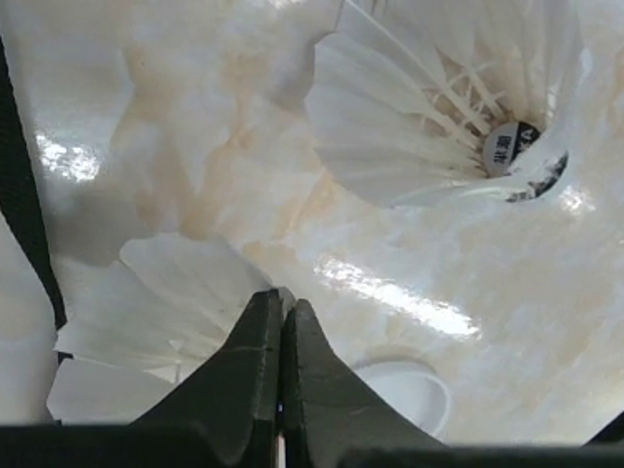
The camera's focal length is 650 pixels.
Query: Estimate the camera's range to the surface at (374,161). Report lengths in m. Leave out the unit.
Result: 0.166
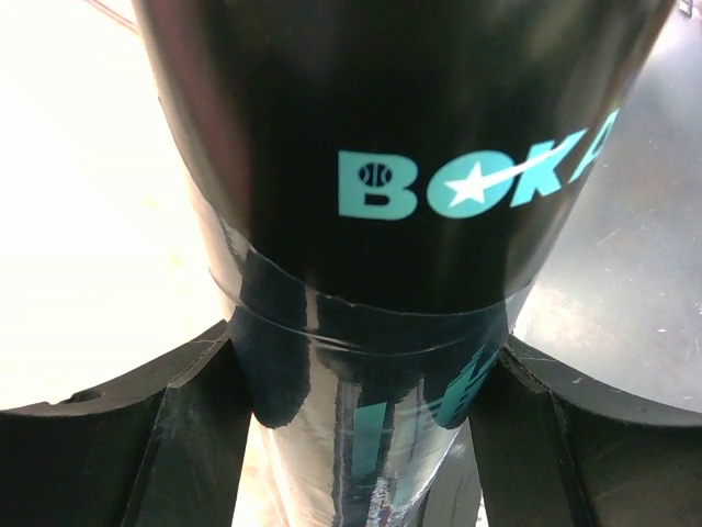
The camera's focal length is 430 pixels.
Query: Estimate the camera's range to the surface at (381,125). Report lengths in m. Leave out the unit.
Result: 0.049
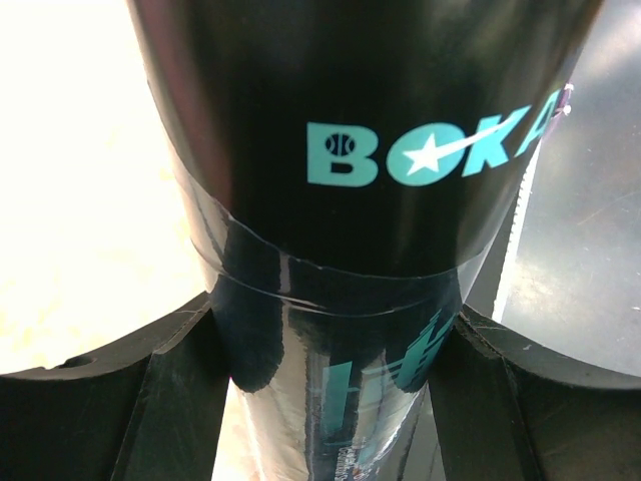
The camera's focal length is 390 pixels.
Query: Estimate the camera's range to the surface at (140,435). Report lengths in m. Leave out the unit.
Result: 0.069
